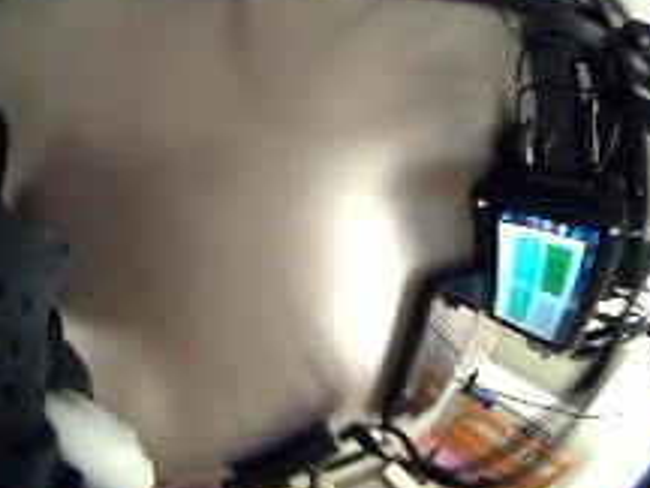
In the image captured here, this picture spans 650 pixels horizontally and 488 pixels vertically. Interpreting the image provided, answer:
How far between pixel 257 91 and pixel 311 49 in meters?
0.03

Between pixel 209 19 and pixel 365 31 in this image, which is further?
pixel 365 31

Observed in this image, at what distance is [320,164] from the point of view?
93 millimetres

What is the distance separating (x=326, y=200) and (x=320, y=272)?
0.03m

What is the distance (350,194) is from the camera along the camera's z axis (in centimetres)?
10.3

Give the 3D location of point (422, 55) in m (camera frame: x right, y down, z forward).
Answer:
(0.063, -0.114, 0.104)

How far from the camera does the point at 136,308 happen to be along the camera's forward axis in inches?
2.89

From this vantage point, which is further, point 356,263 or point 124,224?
point 356,263

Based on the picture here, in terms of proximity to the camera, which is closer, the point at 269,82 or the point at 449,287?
the point at 269,82

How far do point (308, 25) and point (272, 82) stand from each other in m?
0.04

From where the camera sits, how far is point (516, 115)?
0.540ft

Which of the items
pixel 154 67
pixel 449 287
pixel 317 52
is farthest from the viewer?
pixel 449 287

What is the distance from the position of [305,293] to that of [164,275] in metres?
0.06

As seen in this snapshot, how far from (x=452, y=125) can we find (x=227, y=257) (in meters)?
0.15

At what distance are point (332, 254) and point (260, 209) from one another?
0.04 m

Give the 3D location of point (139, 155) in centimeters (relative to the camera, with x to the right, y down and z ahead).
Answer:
(-6.5, -2.9, 6.0)

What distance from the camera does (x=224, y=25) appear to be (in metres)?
0.06

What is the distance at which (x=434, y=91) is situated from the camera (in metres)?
0.11

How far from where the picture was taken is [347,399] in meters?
0.15

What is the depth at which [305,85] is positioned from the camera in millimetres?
80

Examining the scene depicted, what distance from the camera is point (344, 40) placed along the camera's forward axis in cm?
8.1

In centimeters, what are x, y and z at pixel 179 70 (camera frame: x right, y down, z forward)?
(-5.3, -6.0, 5.6)

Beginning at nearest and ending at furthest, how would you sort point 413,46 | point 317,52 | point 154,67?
1. point 154,67
2. point 317,52
3. point 413,46
